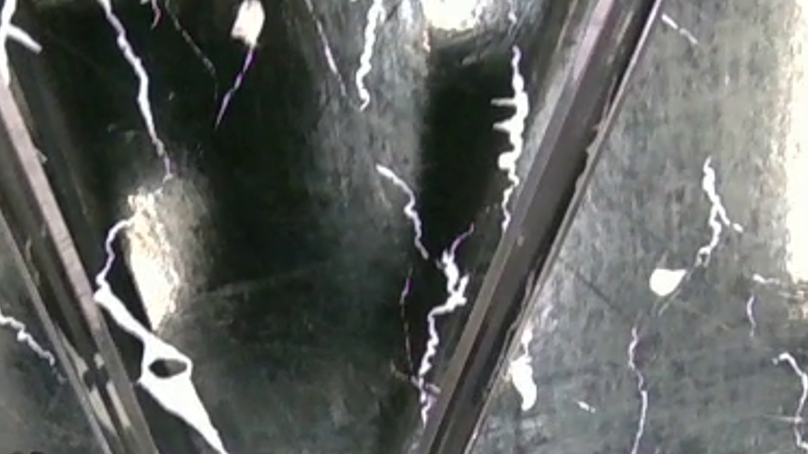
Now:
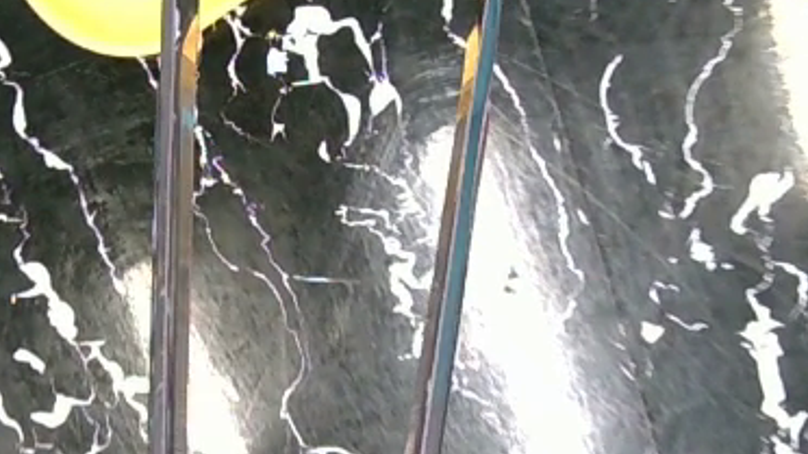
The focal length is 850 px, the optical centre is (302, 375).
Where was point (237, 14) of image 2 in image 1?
out of view
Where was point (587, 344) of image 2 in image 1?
out of view
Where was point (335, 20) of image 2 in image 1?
out of view
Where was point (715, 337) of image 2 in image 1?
out of view
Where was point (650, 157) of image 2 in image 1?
out of view
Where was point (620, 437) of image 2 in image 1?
out of view
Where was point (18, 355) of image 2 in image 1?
out of view
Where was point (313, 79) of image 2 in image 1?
out of view
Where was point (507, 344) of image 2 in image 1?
out of view
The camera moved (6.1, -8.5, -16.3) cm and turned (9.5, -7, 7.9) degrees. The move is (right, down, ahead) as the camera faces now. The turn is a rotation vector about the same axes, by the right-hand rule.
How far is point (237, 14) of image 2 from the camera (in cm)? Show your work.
In image 1: out of view, so can't triangulate
Estimated depth ≈ 25.5 cm
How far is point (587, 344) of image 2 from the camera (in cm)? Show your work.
In image 1: out of view, so can't triangulate
Estimated depth ≈ 28.3 cm
